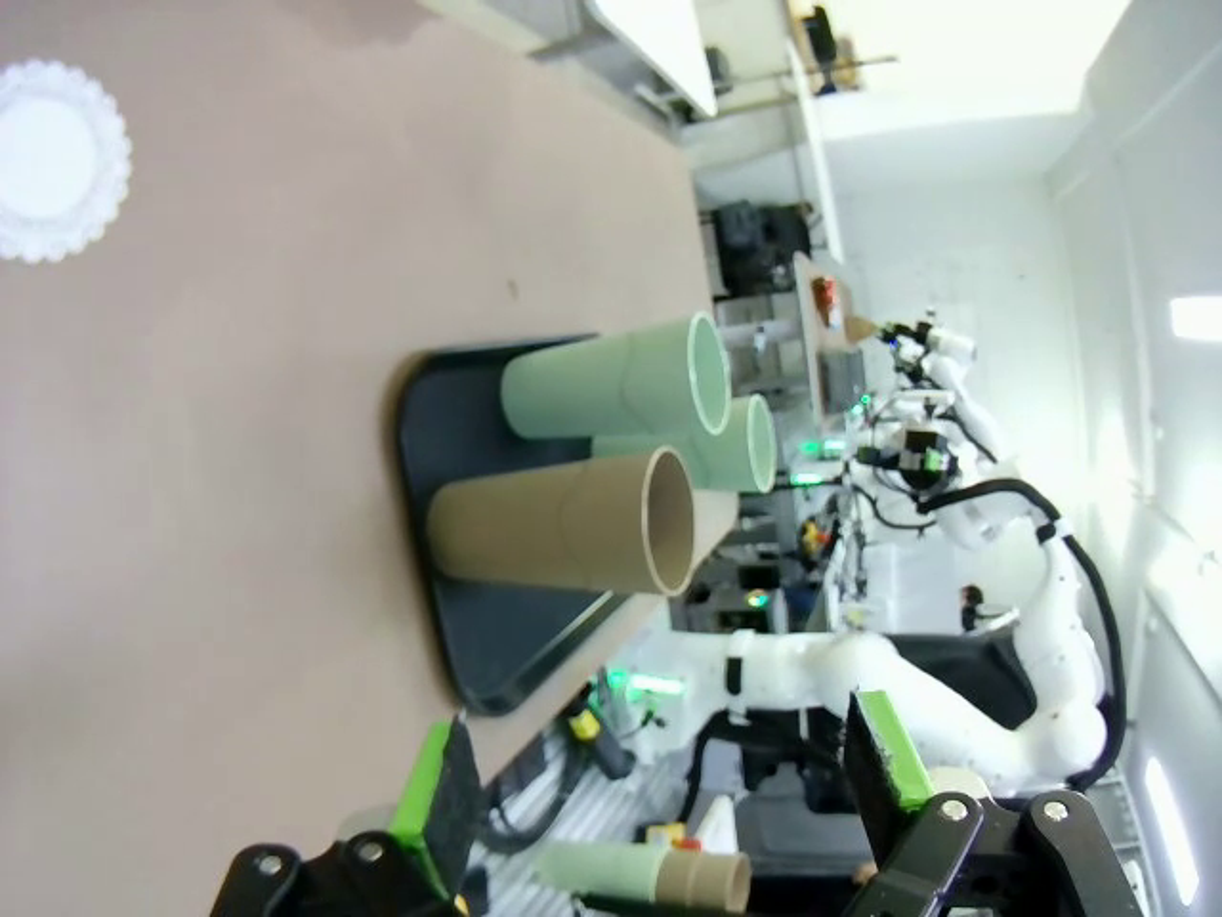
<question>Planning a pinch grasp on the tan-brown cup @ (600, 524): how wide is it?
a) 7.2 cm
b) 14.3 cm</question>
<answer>a</answer>
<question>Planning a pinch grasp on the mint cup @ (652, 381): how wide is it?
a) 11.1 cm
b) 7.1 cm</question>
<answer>b</answer>
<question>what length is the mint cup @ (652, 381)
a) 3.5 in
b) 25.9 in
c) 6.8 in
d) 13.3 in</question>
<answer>c</answer>
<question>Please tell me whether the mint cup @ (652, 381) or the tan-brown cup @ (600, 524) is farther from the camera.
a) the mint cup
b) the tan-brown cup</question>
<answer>a</answer>
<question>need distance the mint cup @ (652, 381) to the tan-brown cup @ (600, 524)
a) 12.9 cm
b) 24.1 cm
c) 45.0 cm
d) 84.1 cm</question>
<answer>a</answer>
